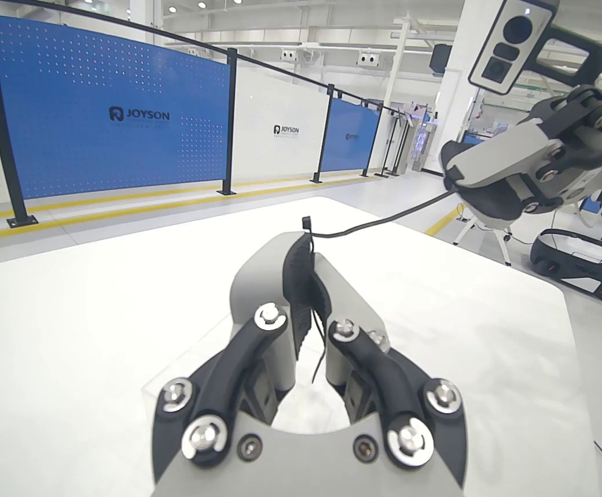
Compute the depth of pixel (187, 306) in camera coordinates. 308 millimetres or so.
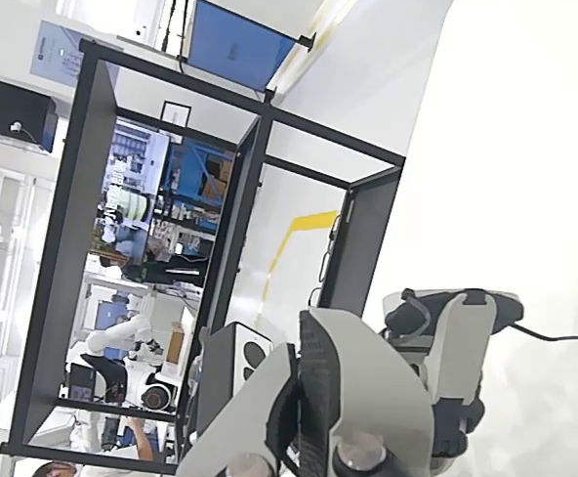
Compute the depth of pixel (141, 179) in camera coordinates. 4272 millimetres or so.
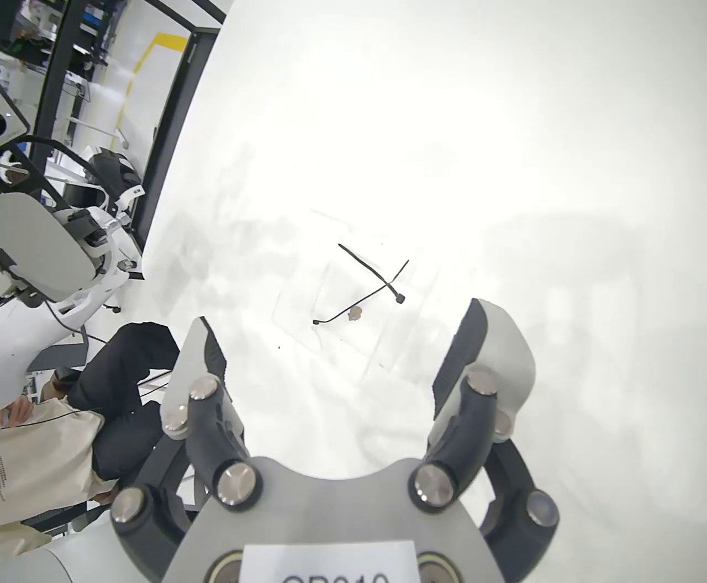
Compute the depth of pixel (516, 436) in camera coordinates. 152 millimetres or so.
